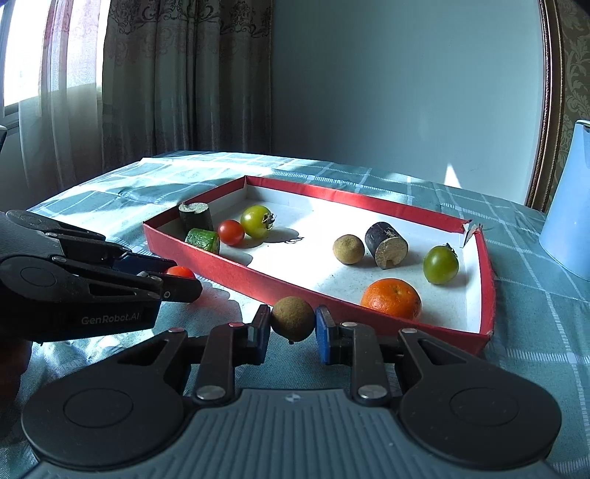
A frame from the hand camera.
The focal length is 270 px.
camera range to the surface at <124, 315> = 0.108 metres
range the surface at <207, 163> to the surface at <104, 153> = 0.506 metres
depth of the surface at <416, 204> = 0.406 metres
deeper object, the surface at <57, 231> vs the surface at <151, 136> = the surface at <151, 136>
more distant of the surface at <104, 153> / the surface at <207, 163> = the surface at <104, 153>
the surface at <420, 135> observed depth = 0.921 metres
